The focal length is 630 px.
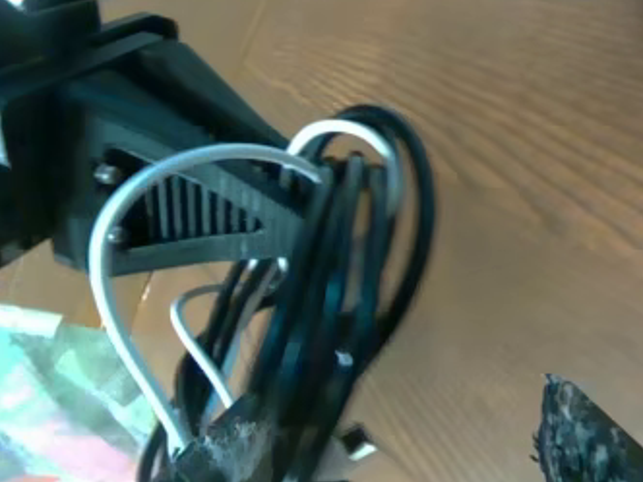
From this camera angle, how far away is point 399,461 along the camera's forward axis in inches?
16.75

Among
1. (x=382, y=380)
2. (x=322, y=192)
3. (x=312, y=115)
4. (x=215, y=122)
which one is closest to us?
(x=322, y=192)

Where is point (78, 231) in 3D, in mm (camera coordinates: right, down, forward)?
(-74, -3, 202)

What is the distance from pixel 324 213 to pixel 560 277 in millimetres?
231

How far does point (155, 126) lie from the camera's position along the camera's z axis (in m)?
0.184

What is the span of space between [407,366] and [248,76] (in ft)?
1.912

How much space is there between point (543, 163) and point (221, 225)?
25.7cm

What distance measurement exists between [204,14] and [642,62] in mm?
712

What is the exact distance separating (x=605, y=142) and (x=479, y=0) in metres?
0.197

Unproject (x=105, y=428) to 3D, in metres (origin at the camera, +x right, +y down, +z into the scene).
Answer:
(-0.362, 0.319, 1.121)

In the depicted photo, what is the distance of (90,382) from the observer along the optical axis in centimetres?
108.2

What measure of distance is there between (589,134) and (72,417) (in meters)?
0.991

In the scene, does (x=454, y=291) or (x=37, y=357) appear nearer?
(x=454, y=291)

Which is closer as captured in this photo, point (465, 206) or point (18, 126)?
point (18, 126)

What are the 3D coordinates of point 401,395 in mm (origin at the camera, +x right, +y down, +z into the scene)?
(58, 109, 441)

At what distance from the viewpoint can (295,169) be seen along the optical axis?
183mm

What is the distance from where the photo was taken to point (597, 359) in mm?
316

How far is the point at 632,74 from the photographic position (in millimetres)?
341

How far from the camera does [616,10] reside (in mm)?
363

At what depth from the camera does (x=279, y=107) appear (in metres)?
0.771

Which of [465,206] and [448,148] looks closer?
[465,206]

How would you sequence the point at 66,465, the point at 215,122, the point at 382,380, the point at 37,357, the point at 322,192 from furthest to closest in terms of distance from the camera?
the point at 66,465, the point at 37,357, the point at 382,380, the point at 215,122, the point at 322,192

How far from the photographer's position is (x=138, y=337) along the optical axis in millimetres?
991
